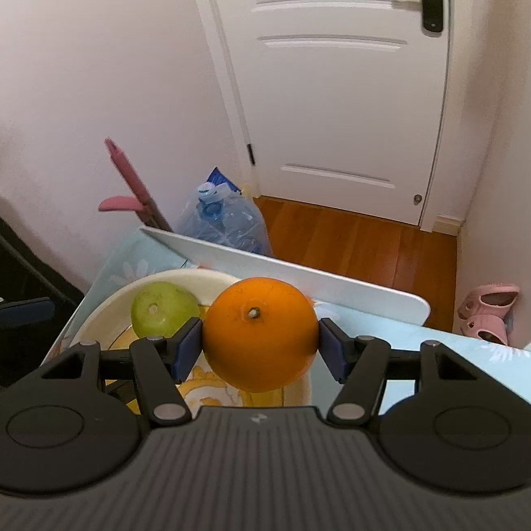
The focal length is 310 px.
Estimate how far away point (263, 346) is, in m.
0.116
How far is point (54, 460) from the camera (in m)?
0.035
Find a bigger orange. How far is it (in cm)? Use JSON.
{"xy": [259, 332], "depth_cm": 11.8}
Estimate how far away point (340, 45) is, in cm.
78.1
